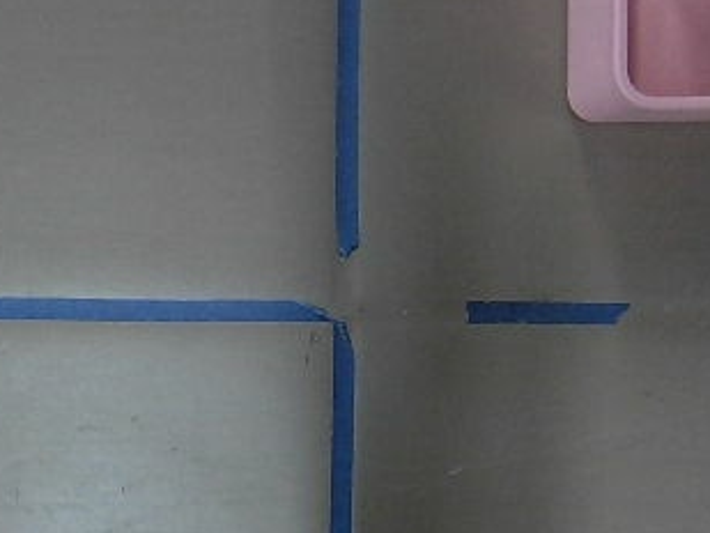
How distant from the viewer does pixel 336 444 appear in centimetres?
48.7

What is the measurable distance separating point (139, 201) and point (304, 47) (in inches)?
3.95

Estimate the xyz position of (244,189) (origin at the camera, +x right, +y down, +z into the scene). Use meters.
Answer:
(-0.050, -0.034, 0.484)

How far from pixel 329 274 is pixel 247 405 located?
0.233 ft

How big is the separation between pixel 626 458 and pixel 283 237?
188 millimetres

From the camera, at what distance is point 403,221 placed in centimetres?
48.8

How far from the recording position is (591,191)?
0.493 metres

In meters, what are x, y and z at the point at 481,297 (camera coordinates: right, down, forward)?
(0.057, 0.014, 0.490)

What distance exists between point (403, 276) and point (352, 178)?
0.050m

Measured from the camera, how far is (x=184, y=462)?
1.584 ft

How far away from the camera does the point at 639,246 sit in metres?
0.494

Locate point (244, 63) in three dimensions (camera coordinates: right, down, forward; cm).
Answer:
(-4.9, -9.0, 48.4)

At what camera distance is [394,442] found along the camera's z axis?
48.8cm

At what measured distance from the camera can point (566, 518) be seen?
0.493 m

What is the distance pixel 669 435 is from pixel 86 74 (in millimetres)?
312

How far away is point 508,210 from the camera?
49.1 cm

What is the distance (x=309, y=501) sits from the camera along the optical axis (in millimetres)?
486

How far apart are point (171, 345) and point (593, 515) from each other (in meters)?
0.212
